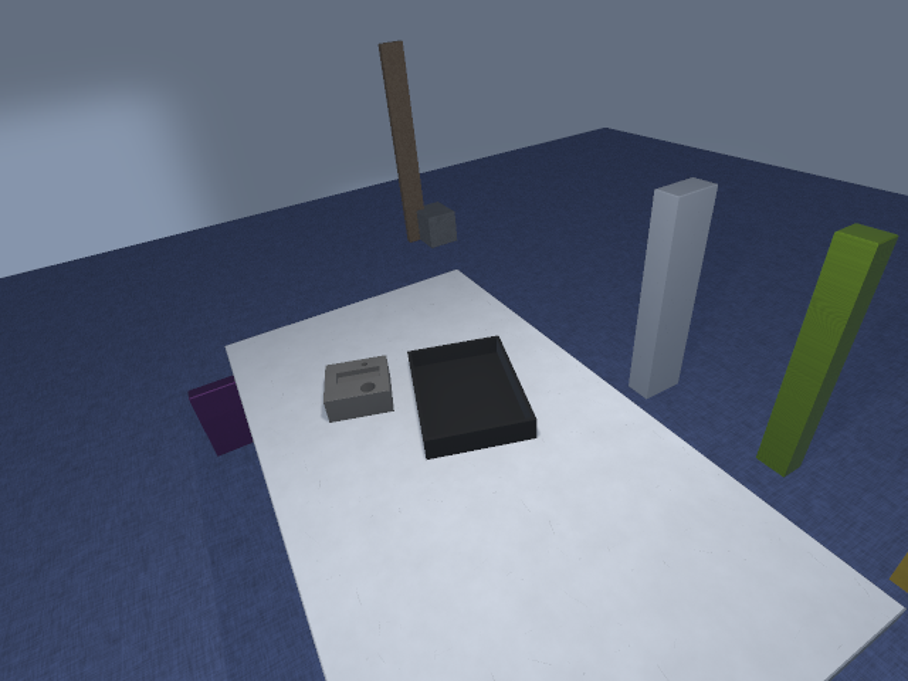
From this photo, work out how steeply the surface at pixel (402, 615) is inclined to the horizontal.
0 deg
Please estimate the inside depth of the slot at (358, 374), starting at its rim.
0.5 inches
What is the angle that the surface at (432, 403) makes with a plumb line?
90 deg
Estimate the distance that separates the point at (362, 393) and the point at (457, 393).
7.8 inches
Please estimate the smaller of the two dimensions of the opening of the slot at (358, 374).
1.4 inches
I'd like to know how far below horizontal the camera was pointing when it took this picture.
35 deg
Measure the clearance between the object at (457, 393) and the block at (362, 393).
1.9 inches
